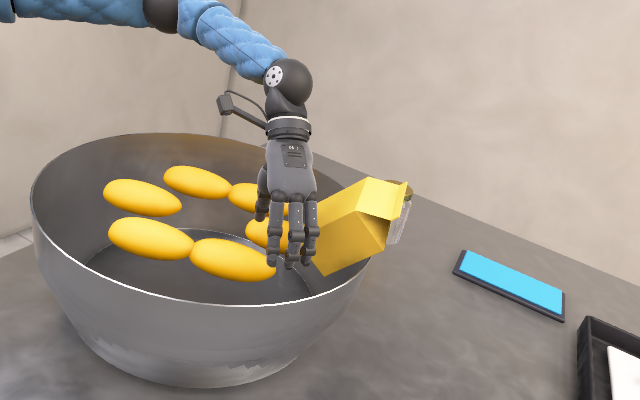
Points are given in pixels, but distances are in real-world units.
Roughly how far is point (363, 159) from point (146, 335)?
2.54m

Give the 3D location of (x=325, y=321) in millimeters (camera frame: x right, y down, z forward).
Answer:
(8, 171, 720)

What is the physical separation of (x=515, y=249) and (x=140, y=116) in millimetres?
2043

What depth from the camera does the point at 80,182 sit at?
2.945 feet

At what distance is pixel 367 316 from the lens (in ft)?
3.21

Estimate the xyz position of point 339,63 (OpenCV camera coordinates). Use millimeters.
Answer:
(113, -791, 2962)

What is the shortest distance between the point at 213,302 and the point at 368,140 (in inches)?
88.81

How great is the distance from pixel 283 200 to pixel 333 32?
2.45m

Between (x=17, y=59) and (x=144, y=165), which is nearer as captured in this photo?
(x=144, y=165)

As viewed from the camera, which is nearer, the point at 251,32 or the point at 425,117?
the point at 251,32

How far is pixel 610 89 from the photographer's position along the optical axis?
2435 millimetres

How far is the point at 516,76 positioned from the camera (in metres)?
2.59

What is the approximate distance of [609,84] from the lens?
2.43 m

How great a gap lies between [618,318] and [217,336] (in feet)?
3.33

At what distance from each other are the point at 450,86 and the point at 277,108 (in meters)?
2.22

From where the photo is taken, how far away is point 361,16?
2.82m

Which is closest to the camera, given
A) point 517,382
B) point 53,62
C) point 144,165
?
point 517,382

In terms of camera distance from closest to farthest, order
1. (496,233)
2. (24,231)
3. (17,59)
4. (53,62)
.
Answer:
(496,233) → (17,59) → (53,62) → (24,231)

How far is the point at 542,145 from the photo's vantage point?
8.663 feet

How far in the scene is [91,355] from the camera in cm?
74.1

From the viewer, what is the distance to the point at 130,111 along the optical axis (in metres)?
2.60

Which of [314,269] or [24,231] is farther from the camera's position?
[24,231]

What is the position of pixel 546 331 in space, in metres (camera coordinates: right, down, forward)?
(0.479, 0.278, 1.080)
